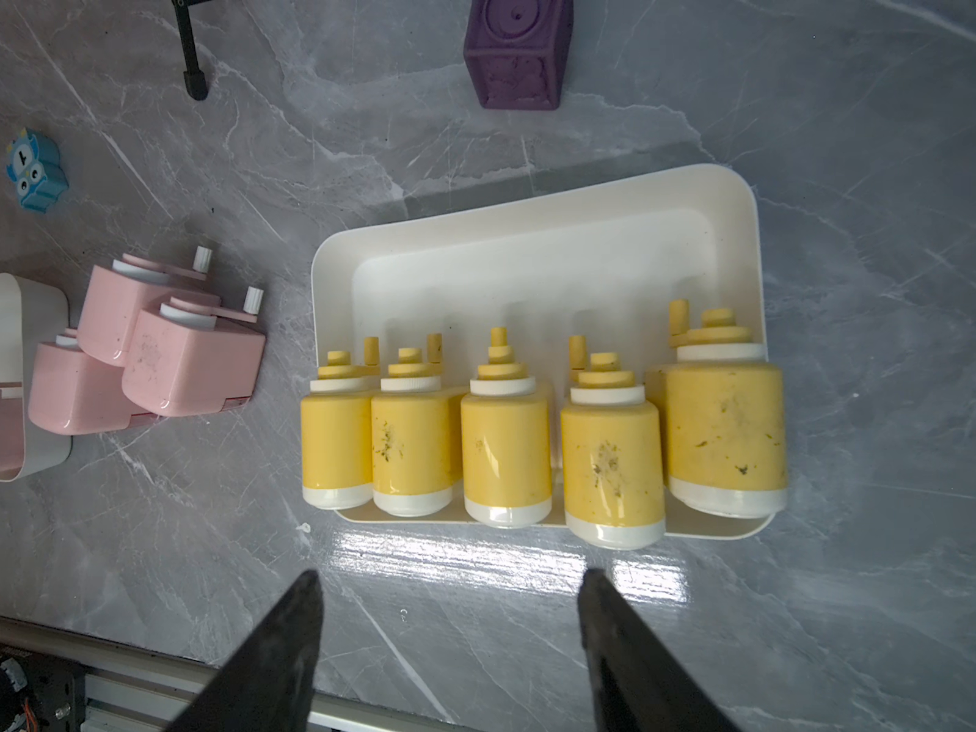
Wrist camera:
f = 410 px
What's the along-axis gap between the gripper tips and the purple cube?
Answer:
22.9cm
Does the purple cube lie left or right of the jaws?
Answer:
Right
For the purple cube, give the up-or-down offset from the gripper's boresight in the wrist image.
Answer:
Up by 13.9cm
